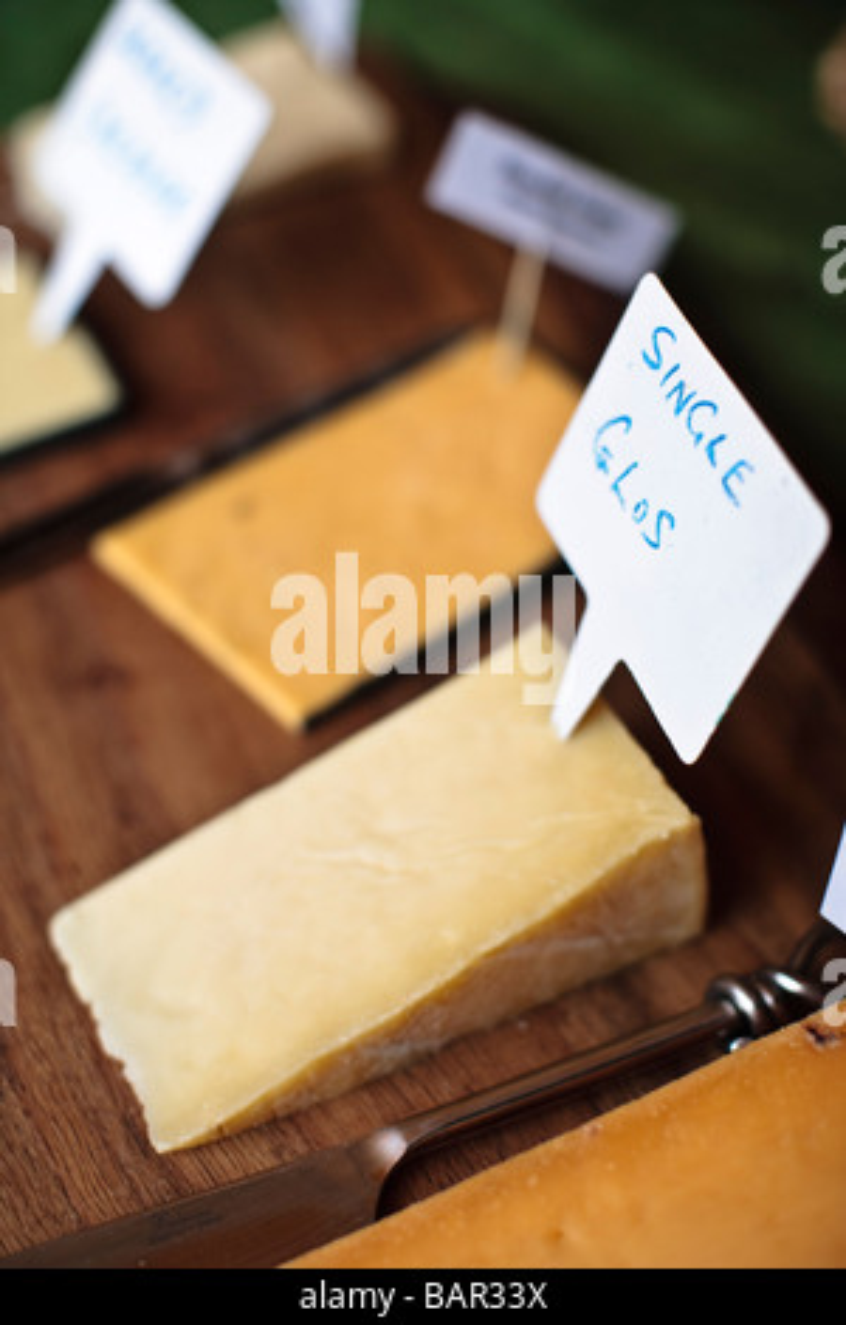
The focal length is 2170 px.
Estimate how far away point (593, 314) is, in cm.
57.1
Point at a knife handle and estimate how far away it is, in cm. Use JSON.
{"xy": [644, 1050], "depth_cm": 39.9}
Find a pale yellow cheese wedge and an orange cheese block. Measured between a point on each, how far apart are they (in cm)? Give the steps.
Pale yellow cheese wedge: at (384, 903), depth ~ 40.7 cm
Orange cheese block: at (359, 525), depth ~ 50.1 cm
Difference across the image ~ 7.7 cm
Depth difference = 50.1 - 40.7 = 9.4 cm
Distance = sqrt(difference across the image**2 + depth difference**2) = sqrt(7.7**2 + 9.4**2) = 12.2 cm
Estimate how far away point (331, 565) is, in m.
0.492
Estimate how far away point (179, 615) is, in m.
0.485
